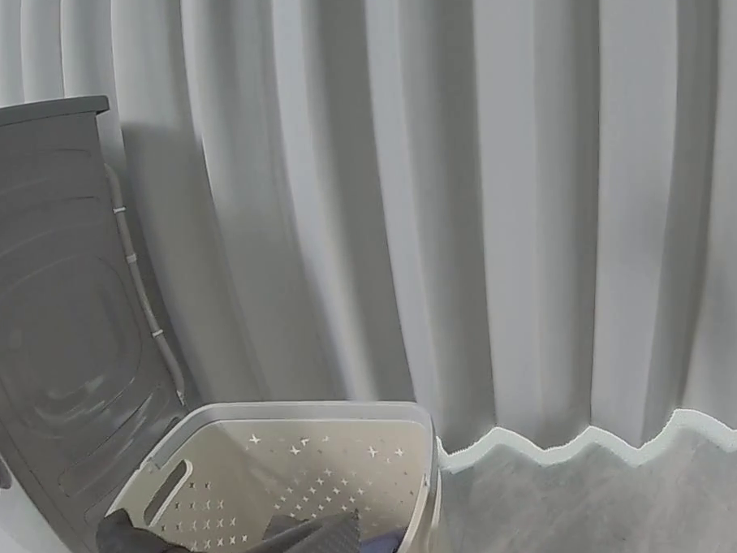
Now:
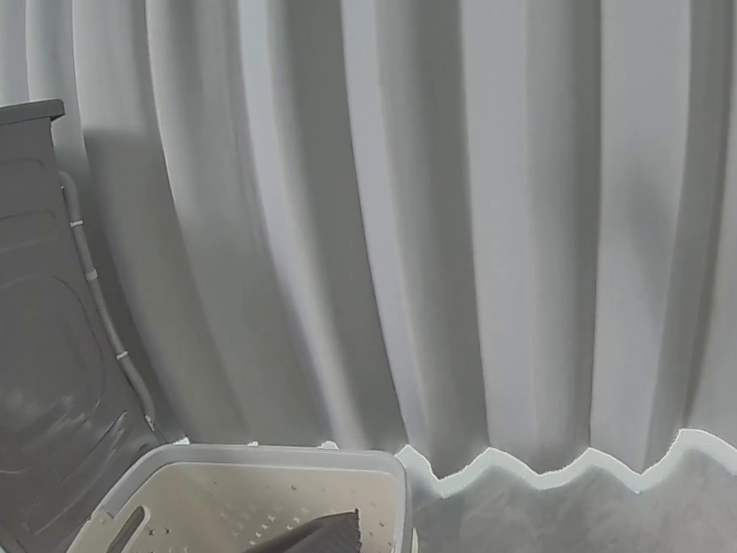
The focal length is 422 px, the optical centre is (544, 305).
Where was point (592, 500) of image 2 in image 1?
[591, 468]
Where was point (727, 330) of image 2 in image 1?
[714, 310]
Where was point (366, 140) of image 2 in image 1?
[391, 138]
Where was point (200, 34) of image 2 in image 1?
[237, 40]
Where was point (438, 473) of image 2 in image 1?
[448, 448]
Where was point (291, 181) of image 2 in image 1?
[324, 173]
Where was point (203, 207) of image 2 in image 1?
[238, 197]
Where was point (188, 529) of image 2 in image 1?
[226, 483]
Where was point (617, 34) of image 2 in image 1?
[613, 46]
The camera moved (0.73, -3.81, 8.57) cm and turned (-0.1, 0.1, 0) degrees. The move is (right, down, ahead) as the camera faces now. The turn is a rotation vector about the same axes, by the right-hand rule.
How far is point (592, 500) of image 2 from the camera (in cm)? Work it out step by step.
In image 1: (591, 468)
Lens distortion: too large to triangulate
Estimated depth ≈ 79.3 cm
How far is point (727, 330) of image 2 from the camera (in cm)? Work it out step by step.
In image 1: (714, 310)
Lens distortion: too large to triangulate
Estimated depth ≈ 77.0 cm
